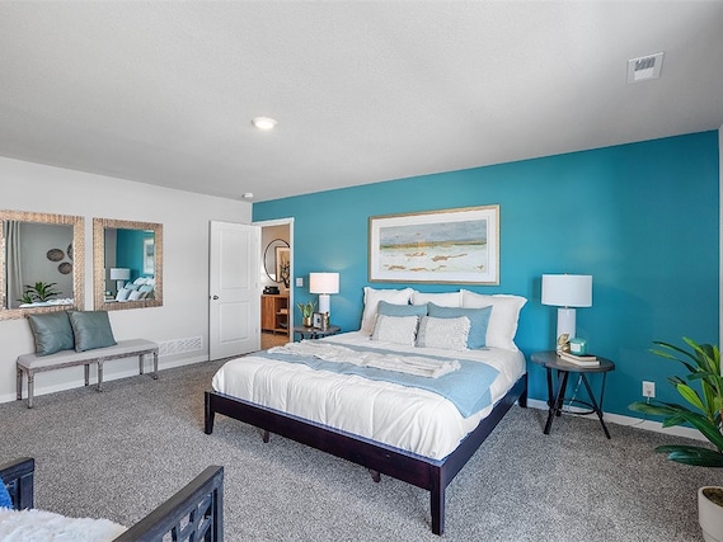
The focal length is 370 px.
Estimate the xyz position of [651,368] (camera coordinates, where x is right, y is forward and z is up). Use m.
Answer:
(2.41, 3.15, -0.81)

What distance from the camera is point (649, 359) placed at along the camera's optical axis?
10.3 feet

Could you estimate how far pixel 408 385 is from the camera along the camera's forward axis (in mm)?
2259

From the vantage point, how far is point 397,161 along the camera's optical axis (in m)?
3.79

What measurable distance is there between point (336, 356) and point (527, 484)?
4.99 ft

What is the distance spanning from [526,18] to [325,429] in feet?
7.81

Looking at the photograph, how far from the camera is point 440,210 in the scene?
422cm

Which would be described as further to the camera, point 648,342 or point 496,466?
point 648,342

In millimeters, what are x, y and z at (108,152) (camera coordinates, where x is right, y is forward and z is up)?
(-2378, 3425, 1110)

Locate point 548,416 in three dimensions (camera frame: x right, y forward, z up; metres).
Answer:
(1.54, 3.11, -1.21)

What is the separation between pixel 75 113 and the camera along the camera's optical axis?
8.39 feet

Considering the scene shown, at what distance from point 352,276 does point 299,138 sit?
86.6 inches

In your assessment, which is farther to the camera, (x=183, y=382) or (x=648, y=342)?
(x=183, y=382)

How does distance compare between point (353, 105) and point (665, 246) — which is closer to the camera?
point (353, 105)

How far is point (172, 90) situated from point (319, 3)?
1221 millimetres

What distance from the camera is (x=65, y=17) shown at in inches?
63.4

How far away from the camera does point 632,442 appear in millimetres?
2886

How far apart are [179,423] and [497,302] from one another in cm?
306

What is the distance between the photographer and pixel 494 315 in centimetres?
353

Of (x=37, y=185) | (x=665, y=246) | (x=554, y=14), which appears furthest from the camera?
(x=37, y=185)

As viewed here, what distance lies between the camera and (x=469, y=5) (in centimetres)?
156

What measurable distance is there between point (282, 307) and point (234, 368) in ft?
16.3

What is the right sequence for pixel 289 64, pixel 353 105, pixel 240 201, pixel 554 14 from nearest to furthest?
pixel 554 14
pixel 289 64
pixel 353 105
pixel 240 201
